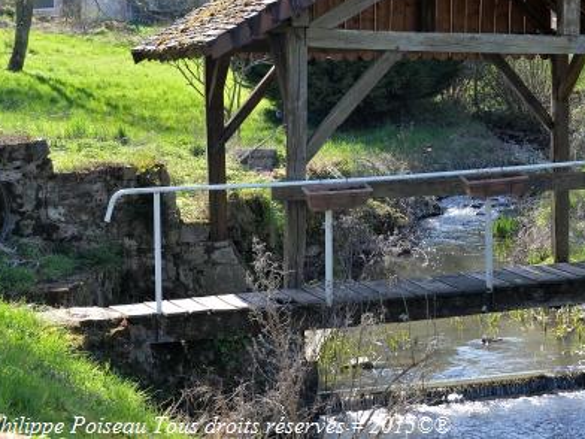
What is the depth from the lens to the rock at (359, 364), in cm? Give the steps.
Edges: (342, 365), (374, 365)
Physical size parallel to the image plane ≈ 27.9 cm
Size in the image = 374 - 342 = 32 px
Focal length ≈ 1160 px
Distance from the camera = focal length × physical size / size in the image = 1160 × 27.9 / 32 = 1011.4 cm
